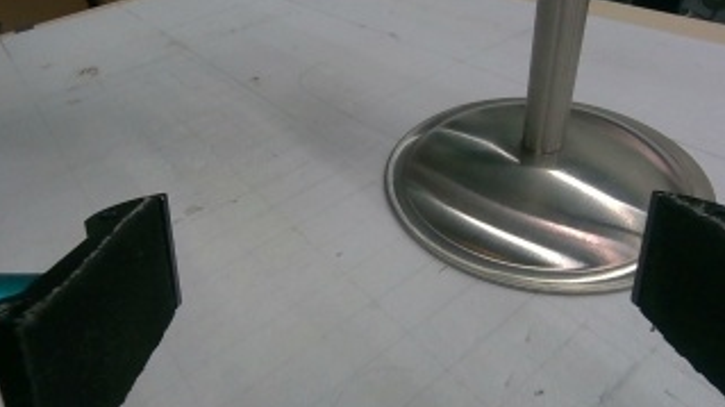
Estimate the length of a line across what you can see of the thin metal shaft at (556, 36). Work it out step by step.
Physical span ~ 1.8 cm
Opposite edges: (535, 34), (581, 39)
Span in pixels = sqrt((581 - 535)**2 + (39 - 34)**2) = 46 px
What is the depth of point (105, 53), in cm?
44.0
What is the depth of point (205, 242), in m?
0.23
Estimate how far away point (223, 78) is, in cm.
37.1
